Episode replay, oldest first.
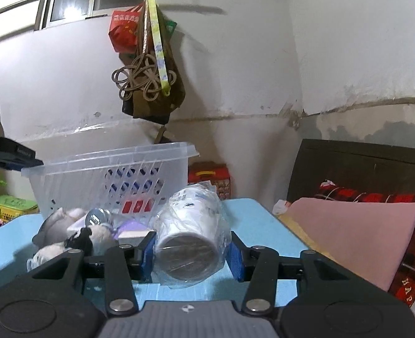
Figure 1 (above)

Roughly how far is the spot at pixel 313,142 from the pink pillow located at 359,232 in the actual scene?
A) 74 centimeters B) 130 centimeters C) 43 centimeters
A)
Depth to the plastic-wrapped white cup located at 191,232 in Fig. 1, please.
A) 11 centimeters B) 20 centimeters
A)
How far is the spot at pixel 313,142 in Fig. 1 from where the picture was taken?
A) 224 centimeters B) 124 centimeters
B)
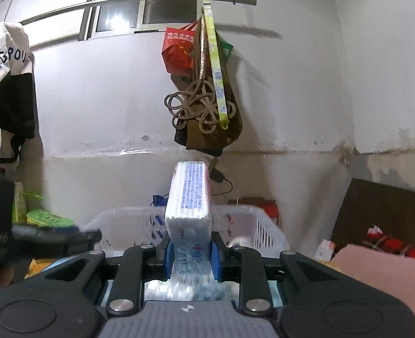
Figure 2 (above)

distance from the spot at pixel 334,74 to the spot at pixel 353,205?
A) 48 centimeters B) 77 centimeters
B)
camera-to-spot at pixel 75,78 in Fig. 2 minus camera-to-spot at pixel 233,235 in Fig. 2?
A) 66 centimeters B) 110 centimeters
A)
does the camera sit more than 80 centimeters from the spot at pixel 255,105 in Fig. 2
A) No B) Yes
B)
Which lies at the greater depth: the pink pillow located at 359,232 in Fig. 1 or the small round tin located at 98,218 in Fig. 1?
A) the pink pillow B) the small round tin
A)
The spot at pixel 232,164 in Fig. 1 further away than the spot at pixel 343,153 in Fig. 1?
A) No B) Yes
B)
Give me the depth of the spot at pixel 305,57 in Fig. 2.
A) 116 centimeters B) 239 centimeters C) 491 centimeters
A)
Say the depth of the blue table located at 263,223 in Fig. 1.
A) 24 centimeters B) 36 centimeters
B)
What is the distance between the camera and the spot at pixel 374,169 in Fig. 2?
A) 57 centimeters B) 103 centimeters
B)
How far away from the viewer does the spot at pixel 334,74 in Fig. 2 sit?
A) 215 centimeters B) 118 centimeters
B)
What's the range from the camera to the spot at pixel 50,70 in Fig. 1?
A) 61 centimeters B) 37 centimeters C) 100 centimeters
C)
